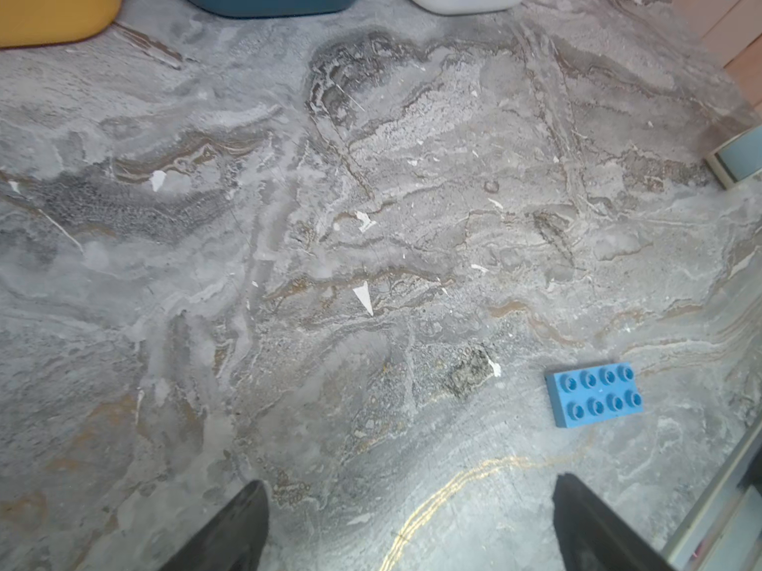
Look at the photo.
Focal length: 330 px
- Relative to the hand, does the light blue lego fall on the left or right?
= right
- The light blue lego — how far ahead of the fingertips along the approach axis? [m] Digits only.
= 0.105
